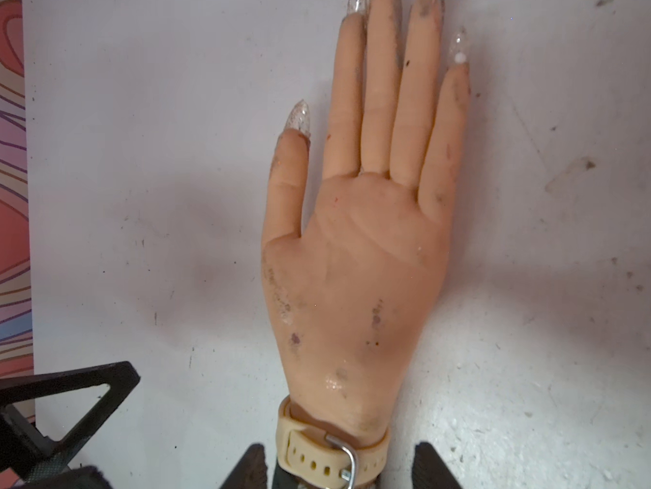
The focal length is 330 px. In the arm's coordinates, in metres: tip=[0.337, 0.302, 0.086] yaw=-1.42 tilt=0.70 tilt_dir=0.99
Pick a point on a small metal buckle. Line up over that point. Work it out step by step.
Small metal buckle: pixel (349, 475)
Spot straight below the gripper: (428, 386)
Gap right in the image: about -0.019 m
Gap up in the image: about -0.025 m
Image right, in the arm's axes = (cos(yaw), sin(yaw)) = (cos(-1.42), sin(-1.42)) = (0.150, -0.989)
Image up, in the arm's axes = (-sin(yaw), cos(yaw)) = (0.989, 0.150)
Move = gap right * image right + gap up * image up = -0.019 * (0.150, -0.989) + (-0.025) * (0.989, 0.150) = (-0.028, 0.015) m
New position = tip + move = (0.337, 0.302) + (-0.028, 0.015) = (0.309, 0.317) m
Distance to move = sqrt((-0.028)^2 + 0.015^2) = 0.032 m
Lined up before moving (within 0.02 m)? 0.032 >= 0.02, so no
